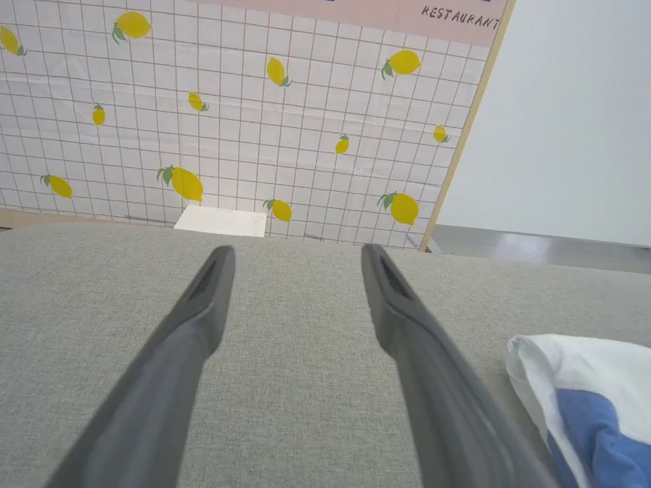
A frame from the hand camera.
Query: Give the 3D distance separating the surface at (x=530, y=343) and the surface at (x=100, y=158). [centimetres] Digits only.
Result: 96.4
Query: Is the separation between the surface at (x=87, y=237) and the camera under 90cm? (yes/no)
Result: yes
Query: Compute the depth of the surface at (x=530, y=343) in camera coordinates. [centimetres] Digits only.
Result: 27.4
